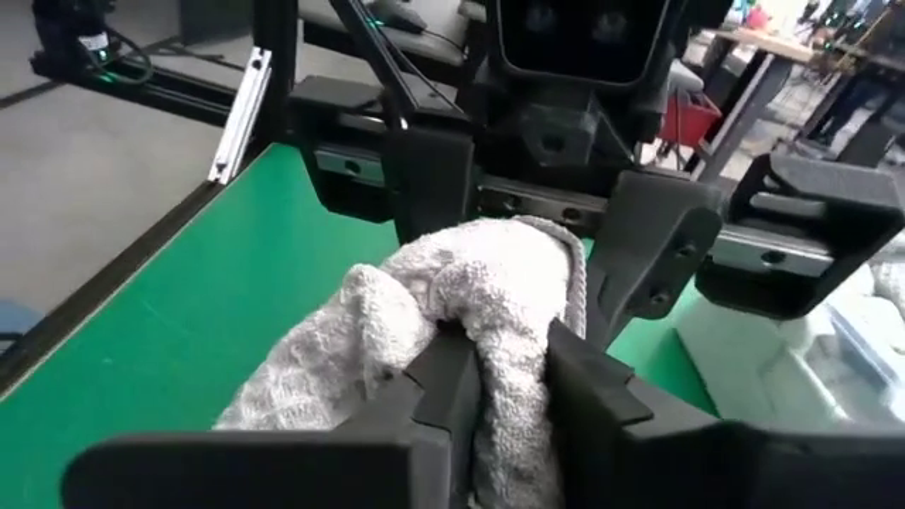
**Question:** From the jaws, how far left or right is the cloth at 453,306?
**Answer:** Left by 1.2 cm

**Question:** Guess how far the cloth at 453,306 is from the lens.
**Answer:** 9.6 cm

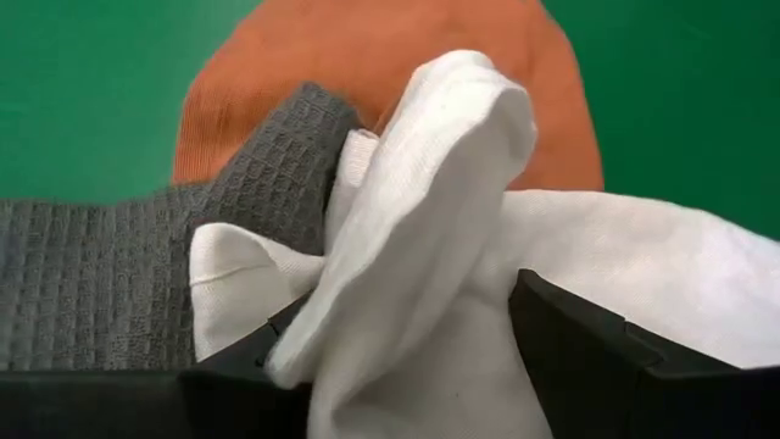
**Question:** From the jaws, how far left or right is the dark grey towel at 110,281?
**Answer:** Left by 8.7 cm

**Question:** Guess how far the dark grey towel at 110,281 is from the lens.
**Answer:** 10.6 cm

